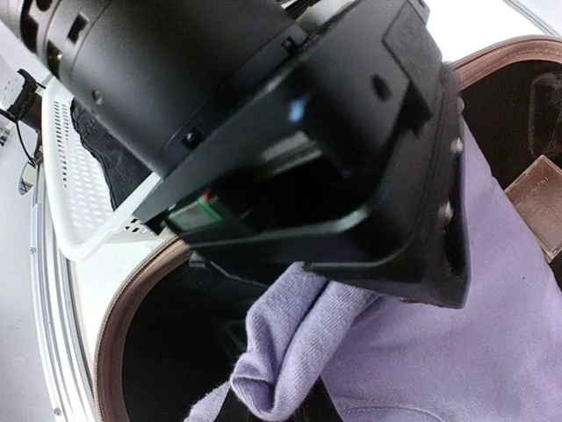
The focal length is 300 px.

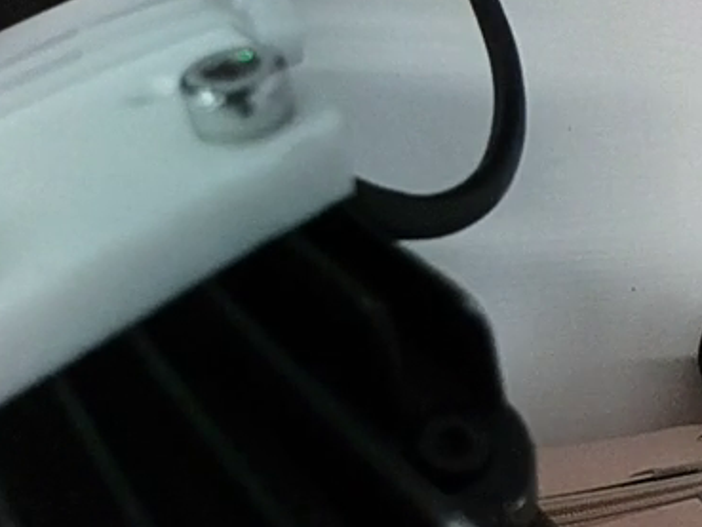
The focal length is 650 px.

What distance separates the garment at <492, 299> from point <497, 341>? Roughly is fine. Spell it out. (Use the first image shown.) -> three centimetres
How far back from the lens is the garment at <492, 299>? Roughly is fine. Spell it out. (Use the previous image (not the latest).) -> fifteen centimetres
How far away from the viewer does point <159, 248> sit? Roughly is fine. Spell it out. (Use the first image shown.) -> sixteen centimetres
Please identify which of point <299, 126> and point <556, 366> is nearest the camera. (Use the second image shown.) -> point <299, 126>
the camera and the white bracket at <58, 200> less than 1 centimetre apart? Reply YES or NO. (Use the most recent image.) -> NO
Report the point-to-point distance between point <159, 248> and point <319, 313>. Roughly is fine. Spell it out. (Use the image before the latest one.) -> eleven centimetres
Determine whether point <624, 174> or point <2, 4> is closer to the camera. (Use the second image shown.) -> point <2, 4>
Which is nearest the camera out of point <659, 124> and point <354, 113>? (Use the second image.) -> point <354, 113>
